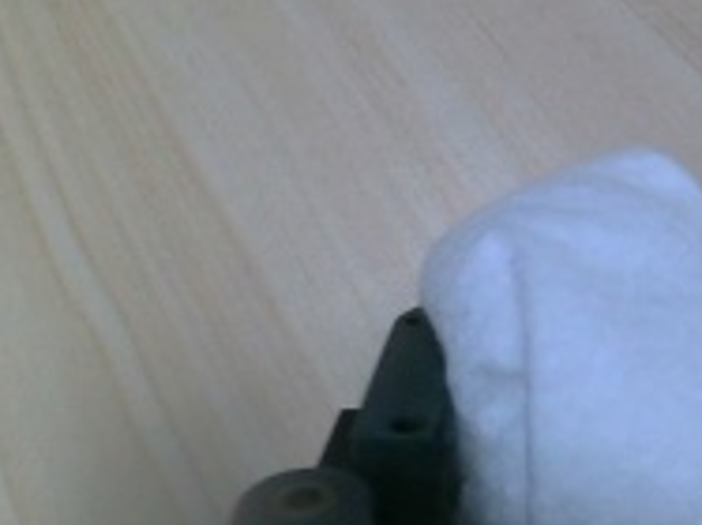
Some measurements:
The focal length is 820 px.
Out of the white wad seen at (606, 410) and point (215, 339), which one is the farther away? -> point (215, 339)
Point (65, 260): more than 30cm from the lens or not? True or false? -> false
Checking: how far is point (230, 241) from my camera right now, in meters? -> around 0.145m
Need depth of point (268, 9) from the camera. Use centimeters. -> around 17.3cm
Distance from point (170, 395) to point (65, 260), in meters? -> around 0.035m
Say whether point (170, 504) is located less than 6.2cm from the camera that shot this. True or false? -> false
